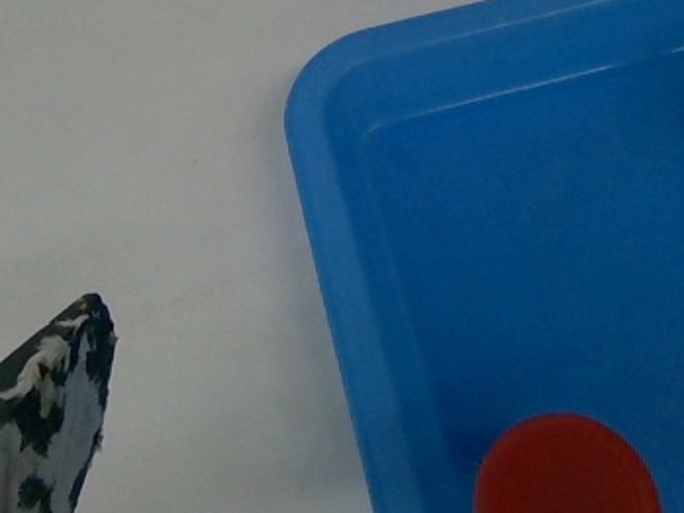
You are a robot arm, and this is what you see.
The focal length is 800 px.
Prompt: Robot self-check: advance 3 inches in gripper direction; still short of the red button? Reply YES or NO.
Response: NO.

Prompt: Based on this wrist cam shot, is the red button left of where the TCP is now? Reply YES or NO.
Response: NO.

Prompt: in my own camera frame should I move up or down so I'm pointing straight at the red button
Response: Down.

